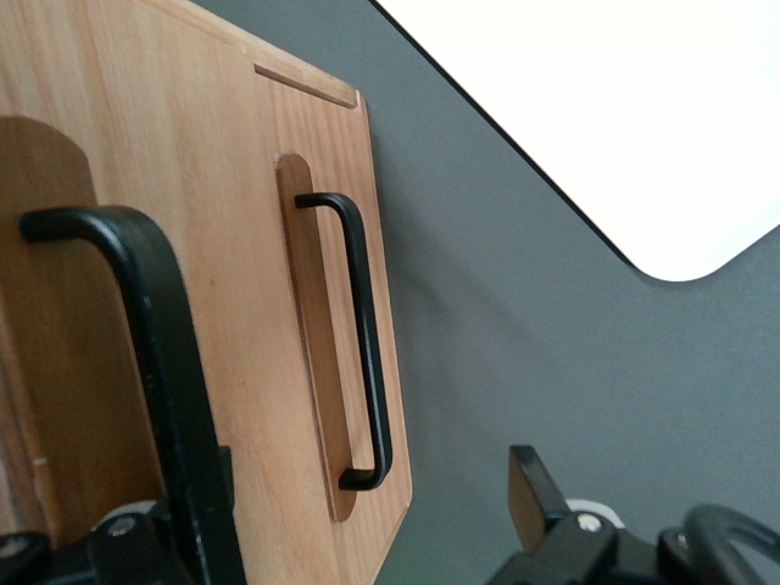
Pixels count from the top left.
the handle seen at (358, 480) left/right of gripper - Left
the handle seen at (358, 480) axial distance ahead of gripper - 10.6 centimetres
